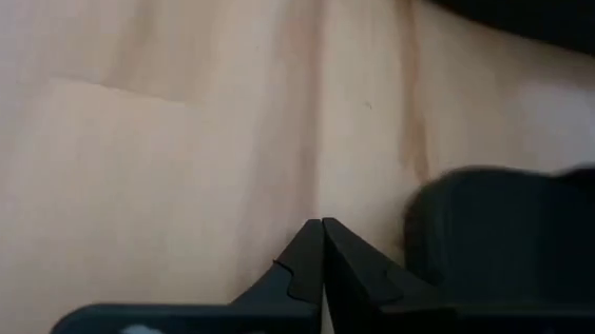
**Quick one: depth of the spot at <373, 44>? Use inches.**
It's roughly 6.3 in from the lens.

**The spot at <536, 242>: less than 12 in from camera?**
Yes.

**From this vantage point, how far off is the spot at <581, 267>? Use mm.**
Maybe 129 mm.

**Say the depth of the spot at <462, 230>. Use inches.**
The camera is 4.7 in from the spot at <462, 230>.

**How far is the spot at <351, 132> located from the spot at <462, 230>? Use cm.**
Around 5.3 cm.

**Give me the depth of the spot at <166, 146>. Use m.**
It's roughly 0.110 m from the lens.

